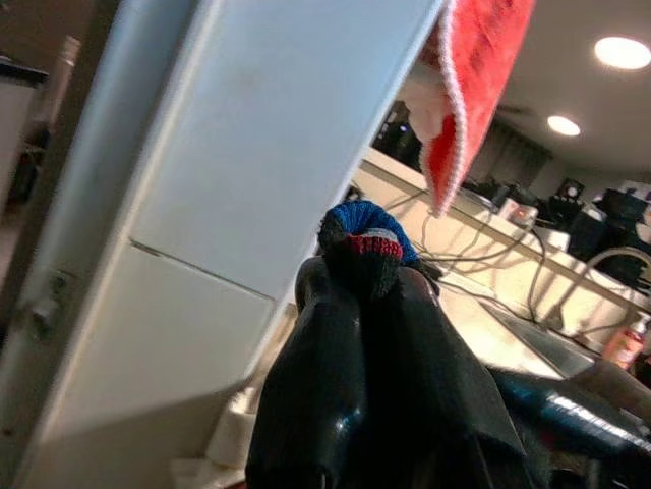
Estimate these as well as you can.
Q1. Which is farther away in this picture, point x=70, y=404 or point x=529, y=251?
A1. point x=529, y=251

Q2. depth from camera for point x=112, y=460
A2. roughly 37.3 cm

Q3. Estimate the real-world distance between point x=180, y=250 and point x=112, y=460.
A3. roughly 21.3 cm

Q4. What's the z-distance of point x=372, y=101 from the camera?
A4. roughly 31.0 cm

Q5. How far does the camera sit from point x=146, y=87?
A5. roughly 27.5 cm

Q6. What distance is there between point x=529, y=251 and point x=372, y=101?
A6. roughly 97.5 cm

